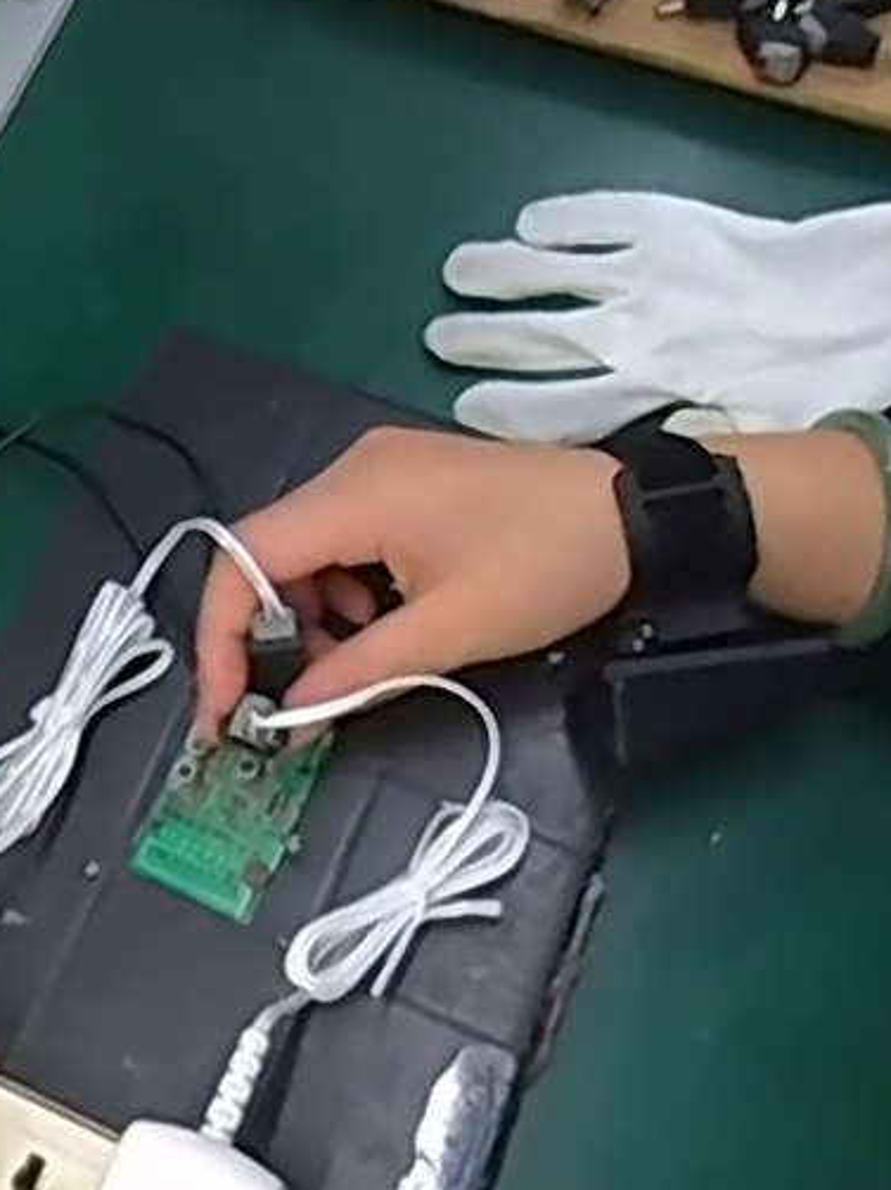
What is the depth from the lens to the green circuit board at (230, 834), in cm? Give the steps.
Edges: (329, 731), (233, 922)
Actual size parallel to the image plane ≈ 6.2 cm
Size in pixels = √((329 - 233)² + (922 - 731)²) = 214 px
Focal length ≈ 1500 px
Distance = focal length · actual size / size in pixels = 1500 · 6.2 / 214 = 43.5 cm
